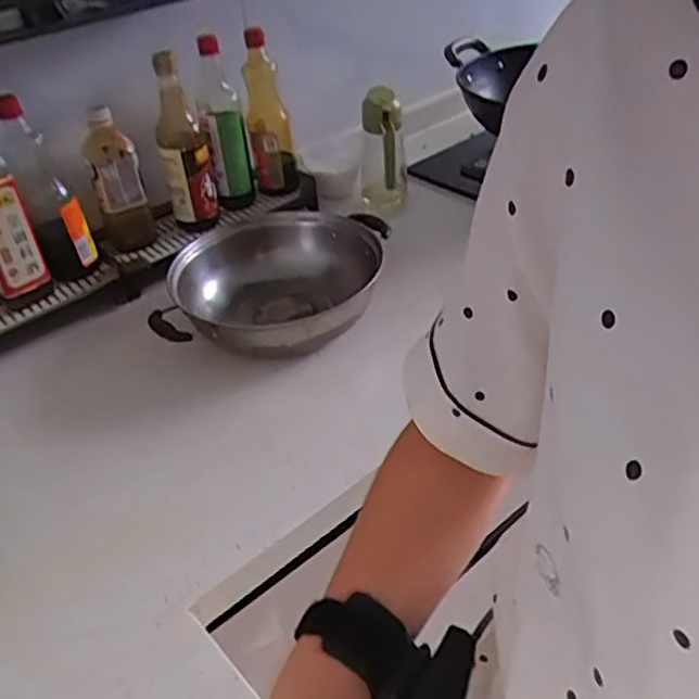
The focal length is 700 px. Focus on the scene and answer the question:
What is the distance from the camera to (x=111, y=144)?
0.868 metres

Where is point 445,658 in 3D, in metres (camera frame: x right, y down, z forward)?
(0.052, 0.166, 0.376)

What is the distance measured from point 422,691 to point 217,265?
2.134 feet

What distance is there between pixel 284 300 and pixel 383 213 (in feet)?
0.850

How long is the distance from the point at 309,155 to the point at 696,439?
0.982m

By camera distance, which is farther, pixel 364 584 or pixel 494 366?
pixel 364 584

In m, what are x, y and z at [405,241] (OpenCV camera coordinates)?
(0.087, -0.167, 1.080)

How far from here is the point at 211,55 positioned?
35.54 inches

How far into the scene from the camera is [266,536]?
646mm

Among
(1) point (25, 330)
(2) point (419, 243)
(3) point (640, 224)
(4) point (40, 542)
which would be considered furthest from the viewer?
(2) point (419, 243)

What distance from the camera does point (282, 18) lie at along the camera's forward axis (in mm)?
1010

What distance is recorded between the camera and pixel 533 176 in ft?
0.831

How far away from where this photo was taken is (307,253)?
2.941 feet

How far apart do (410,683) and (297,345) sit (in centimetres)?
47.7

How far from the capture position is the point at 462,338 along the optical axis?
34.4 cm

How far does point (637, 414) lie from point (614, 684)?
8.8cm

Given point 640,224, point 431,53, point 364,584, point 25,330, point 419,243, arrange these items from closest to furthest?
point 640,224, point 364,584, point 25,330, point 419,243, point 431,53

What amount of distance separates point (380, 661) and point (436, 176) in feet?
2.894

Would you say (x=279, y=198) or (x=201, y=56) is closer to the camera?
(x=201, y=56)

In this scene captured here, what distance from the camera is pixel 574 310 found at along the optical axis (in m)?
0.231

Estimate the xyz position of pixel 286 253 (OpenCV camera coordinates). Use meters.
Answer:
(-0.085, -0.129, 0.938)

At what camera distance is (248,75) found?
973mm

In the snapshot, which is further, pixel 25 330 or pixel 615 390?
pixel 25 330
